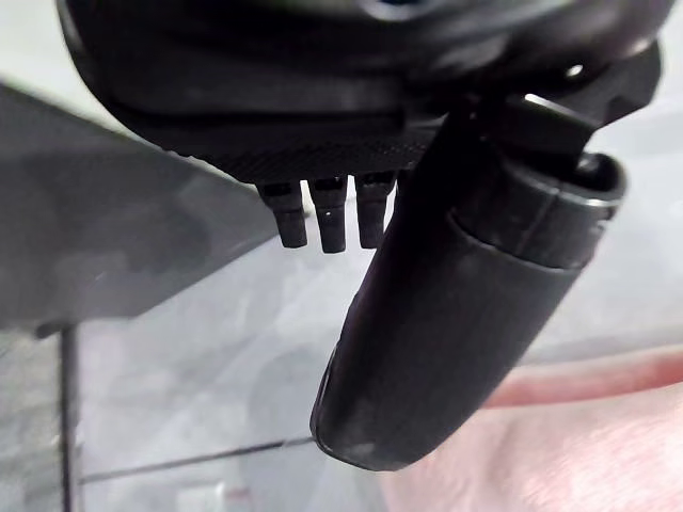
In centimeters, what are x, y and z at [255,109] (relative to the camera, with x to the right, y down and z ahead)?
(-1.5, -2.4, 4.8)

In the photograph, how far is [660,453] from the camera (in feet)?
0.487

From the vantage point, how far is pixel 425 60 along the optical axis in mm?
42

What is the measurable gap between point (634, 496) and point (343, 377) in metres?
0.168

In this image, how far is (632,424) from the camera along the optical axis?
0.159 metres

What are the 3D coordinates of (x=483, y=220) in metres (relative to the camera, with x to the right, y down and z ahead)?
(0.017, -0.007, 0.043)

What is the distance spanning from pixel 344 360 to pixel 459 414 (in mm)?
25

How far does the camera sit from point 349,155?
0.227 ft

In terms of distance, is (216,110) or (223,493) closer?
(216,110)

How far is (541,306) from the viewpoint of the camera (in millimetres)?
50

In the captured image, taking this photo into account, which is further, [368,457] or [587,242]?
[368,457]

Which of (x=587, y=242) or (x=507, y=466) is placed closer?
(x=587, y=242)

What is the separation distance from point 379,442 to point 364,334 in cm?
2.7

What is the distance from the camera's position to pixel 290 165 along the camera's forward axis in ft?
0.240

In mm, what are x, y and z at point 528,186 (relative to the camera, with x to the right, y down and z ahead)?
(21, -10, 40)

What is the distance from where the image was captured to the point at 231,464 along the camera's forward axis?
0.354m

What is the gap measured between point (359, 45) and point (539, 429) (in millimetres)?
198

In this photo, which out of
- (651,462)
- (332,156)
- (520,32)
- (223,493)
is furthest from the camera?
(223,493)

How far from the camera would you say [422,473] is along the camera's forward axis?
0.181 meters

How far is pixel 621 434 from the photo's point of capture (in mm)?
159

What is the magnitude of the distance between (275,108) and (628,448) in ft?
0.685

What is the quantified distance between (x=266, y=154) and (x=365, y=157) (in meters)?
0.021

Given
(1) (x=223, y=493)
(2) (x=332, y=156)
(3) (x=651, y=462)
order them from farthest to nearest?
(1) (x=223, y=493) > (3) (x=651, y=462) > (2) (x=332, y=156)
